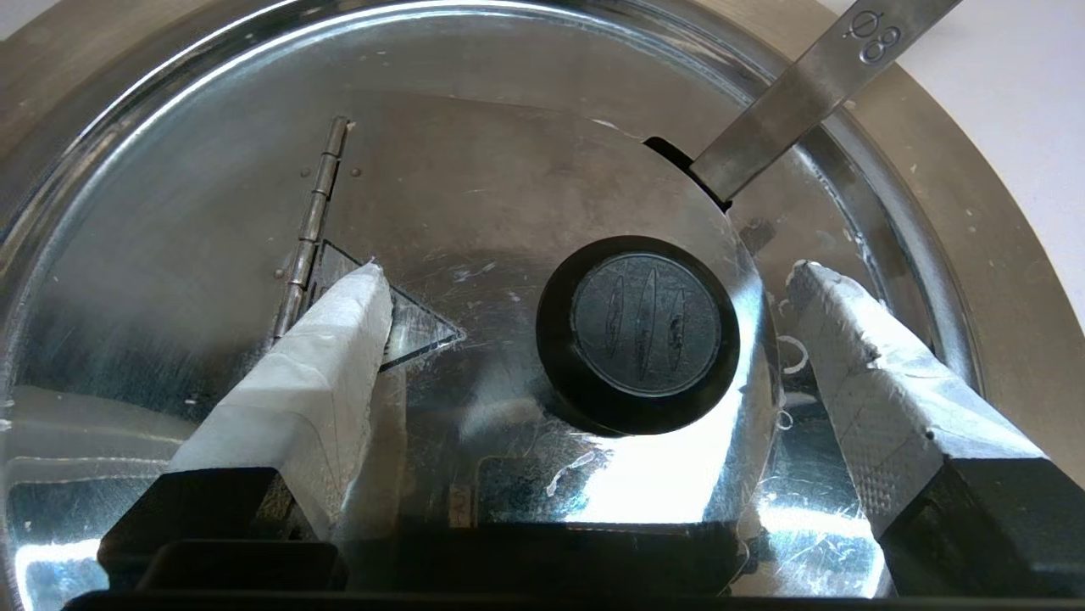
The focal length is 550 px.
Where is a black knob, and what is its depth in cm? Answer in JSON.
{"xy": [644, 326], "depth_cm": 10.9}
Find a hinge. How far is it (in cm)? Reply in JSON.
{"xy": [314, 208], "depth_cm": 11.1}
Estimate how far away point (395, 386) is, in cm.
9.6
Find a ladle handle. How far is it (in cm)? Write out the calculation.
Pixel: (805, 81)
Endpoints: (800, 57), (841, 103)
Apparent size = sqrt((841 - 800)^2 + (103 - 57)^2) = 62 px
Physical size ≈ 1.5 cm
Depth = focal length * physical size / apparent size = 550 * 1.5 / 62 = 13.3 cm
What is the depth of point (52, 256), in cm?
12.8
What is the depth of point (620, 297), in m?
0.110
